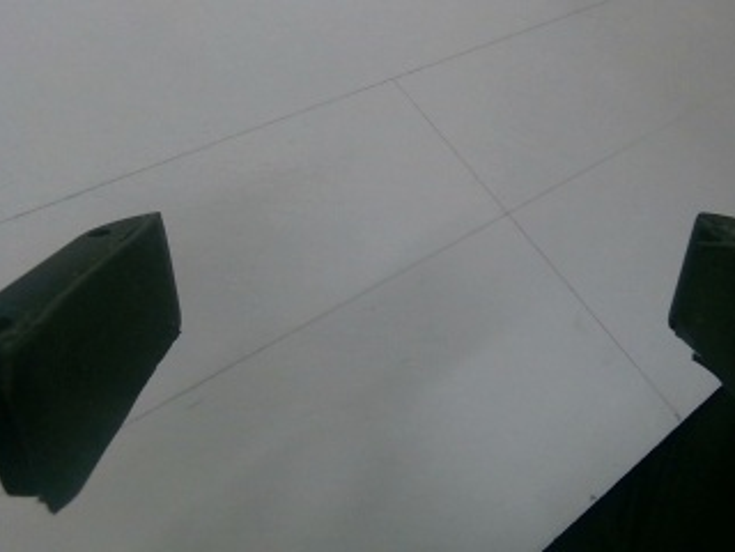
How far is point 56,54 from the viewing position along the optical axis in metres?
0.231

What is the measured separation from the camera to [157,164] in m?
0.210

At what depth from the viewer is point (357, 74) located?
0.249 meters

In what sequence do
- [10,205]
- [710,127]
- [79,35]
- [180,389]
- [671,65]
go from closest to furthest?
1. [180,389]
2. [10,205]
3. [79,35]
4. [710,127]
5. [671,65]

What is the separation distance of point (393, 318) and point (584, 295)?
8.3 cm

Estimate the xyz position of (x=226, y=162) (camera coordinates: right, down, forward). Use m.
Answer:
(-0.060, -0.048, 0.215)

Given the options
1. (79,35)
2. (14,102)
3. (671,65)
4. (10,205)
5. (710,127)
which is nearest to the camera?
(10,205)

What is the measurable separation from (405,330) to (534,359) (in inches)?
2.02

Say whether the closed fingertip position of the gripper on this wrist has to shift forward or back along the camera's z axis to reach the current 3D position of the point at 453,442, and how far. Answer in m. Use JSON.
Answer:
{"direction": "forward", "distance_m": 0.064}

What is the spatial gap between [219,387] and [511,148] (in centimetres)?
16.9

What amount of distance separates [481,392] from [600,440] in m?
0.047

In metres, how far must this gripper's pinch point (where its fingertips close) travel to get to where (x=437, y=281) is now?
0.095

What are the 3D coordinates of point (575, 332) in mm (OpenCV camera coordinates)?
(84, 23, 197)

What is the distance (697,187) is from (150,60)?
27.3 centimetres

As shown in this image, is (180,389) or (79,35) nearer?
(180,389)

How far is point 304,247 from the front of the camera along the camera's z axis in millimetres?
200

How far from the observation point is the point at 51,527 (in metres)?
0.147

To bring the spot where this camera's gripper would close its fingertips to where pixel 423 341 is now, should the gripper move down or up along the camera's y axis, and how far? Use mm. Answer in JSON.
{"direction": "down", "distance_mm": 29}

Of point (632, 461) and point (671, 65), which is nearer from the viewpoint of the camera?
point (632, 461)

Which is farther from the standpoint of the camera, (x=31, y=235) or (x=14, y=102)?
(x=14, y=102)

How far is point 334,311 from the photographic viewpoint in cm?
18.9

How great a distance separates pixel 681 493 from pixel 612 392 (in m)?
0.040

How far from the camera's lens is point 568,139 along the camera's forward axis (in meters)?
0.245

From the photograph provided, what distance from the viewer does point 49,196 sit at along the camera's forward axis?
0.196 meters

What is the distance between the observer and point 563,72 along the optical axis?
26.8cm

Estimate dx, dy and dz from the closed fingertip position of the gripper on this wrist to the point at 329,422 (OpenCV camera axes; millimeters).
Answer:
(-23, 54, 63)

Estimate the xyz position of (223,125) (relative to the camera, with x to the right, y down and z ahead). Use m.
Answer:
(-0.063, -0.067, 0.224)
